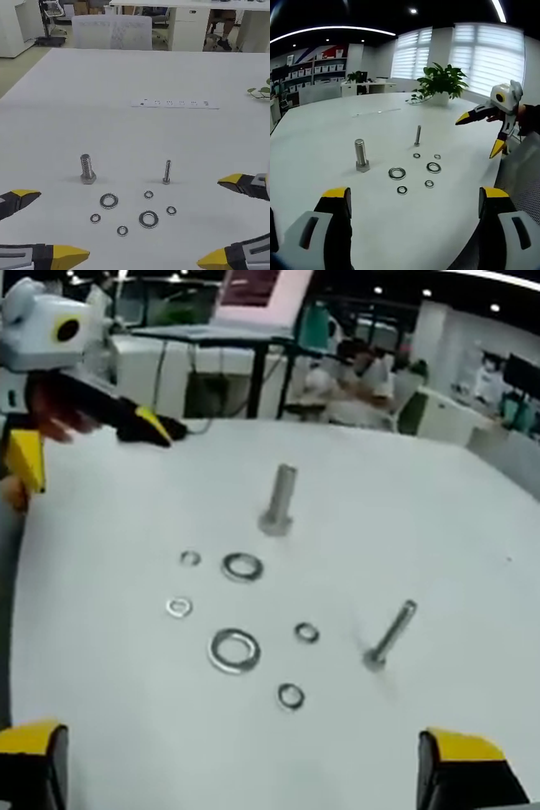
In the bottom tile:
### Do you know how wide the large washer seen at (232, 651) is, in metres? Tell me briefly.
The width across the large washer seen at (232, 651) works out to 0.035 m.

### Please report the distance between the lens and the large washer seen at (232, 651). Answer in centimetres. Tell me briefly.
In camera coordinates, the large washer seen at (232, 651) has a depth of 23.2 cm.

